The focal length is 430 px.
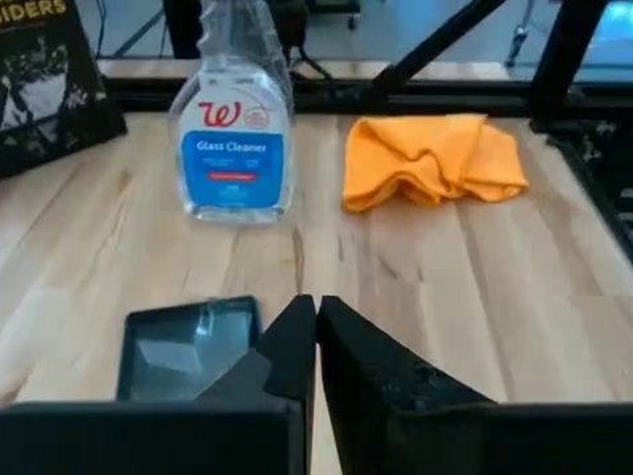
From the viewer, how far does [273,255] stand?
1.318 feet

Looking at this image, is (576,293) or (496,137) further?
(496,137)

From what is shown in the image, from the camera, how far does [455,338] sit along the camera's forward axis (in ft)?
1.124

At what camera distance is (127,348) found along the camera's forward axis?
0.324m

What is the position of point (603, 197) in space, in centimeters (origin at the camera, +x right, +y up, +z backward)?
(30.0, 4.2, -47.3)

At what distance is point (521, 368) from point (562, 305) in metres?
0.079

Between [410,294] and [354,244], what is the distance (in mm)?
74

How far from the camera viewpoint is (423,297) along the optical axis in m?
0.371

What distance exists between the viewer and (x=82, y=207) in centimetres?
44.5

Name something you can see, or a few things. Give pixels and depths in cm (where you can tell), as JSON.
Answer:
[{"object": "clear plastic spray bottle", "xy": [234, 132]}, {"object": "dark-covered book", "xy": [5, 79], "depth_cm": 42.2}, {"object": "blue label", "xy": [234, 174]}]

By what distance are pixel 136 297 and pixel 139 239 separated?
7.4cm

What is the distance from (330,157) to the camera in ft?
1.697

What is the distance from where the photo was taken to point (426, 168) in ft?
1.467

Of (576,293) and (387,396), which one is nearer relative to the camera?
(387,396)

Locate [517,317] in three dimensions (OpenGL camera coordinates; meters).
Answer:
(0.162, -0.065, -0.359)

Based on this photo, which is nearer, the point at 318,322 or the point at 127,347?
the point at 318,322

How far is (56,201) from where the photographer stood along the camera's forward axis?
45.1 centimetres

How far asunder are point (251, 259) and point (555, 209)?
31.6 centimetres
